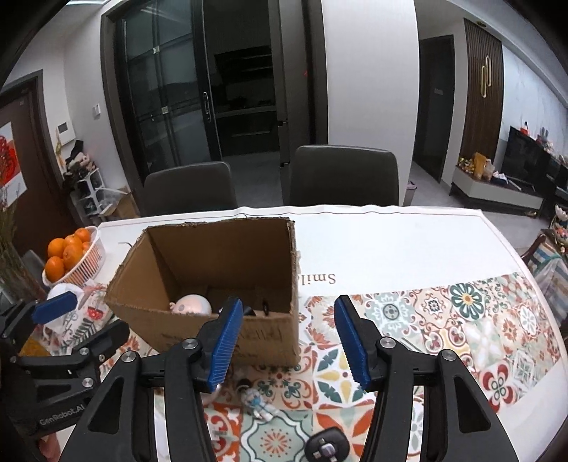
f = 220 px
As far as I can tell, point [121, 213] is 4.6 ft from the camera.
From where the picture was taken, point [160, 173] is about 2.1 ft away.
Of point [436, 198] and point [175, 151], the more distant from the viewpoint is point [436, 198].
The camera depth at point [326, 263] is 1.4 ft.
Relative to the camera, point [367, 104] sits at a depth of 3.4 ft.
From the lens, point [116, 210] is about 4.4 ft away.
